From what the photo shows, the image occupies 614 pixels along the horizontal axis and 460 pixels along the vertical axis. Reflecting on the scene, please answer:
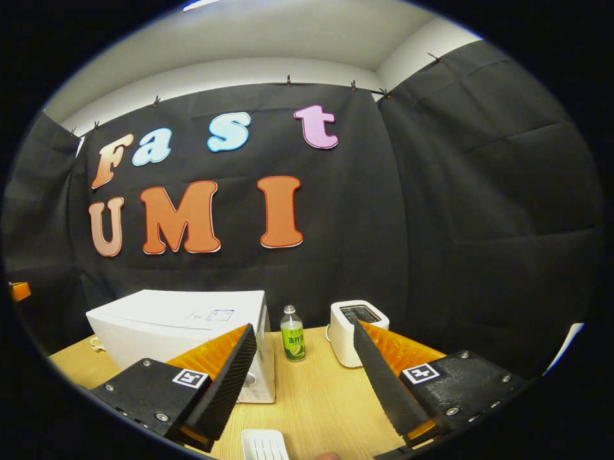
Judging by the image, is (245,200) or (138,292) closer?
(138,292)

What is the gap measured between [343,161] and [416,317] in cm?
93.1

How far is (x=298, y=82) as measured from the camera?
88.5cm

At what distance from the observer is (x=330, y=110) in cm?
90.4

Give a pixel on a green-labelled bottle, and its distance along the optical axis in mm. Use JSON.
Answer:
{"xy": [292, 333], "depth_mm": 497}

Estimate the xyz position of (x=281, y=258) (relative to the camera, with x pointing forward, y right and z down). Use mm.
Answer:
(814, -101, 130)

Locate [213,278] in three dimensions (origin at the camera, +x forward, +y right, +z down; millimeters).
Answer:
(750, -380, 224)

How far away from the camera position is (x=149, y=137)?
2.349 ft

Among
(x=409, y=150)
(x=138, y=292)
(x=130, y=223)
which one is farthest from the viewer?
(x=409, y=150)

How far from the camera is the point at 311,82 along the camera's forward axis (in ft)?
3.013

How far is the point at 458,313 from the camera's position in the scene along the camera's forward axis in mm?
610

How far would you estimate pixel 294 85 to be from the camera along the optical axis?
87.9cm

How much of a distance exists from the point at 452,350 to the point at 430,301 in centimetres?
29.9

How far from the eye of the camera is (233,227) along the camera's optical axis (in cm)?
77.7

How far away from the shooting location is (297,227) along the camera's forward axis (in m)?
0.832

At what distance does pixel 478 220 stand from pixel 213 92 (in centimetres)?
142.7

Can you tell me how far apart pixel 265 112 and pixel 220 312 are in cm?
96.3

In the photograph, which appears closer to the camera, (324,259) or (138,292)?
(138,292)

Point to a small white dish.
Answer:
(264,444)

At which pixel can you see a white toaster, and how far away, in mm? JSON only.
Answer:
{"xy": [345, 342], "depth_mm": 447}
